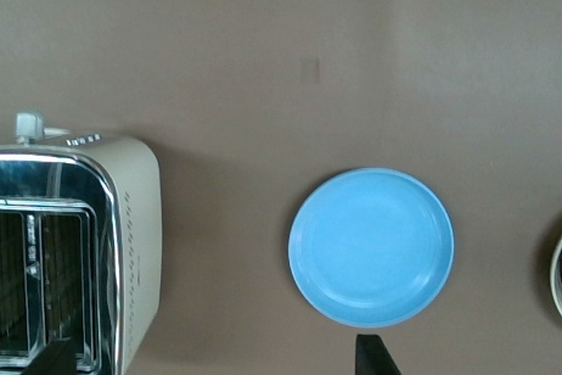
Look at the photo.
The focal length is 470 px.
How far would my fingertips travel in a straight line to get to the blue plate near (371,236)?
44.8 centimeters, roughly.
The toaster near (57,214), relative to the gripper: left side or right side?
Pretty sure it's left.
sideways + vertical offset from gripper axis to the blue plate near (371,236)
Move the gripper 16.0 centimeters to the right and 5.9 centimeters down.
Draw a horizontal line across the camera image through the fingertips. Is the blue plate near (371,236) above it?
Yes.
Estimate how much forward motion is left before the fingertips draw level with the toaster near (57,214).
Something like 24.3 centimeters.
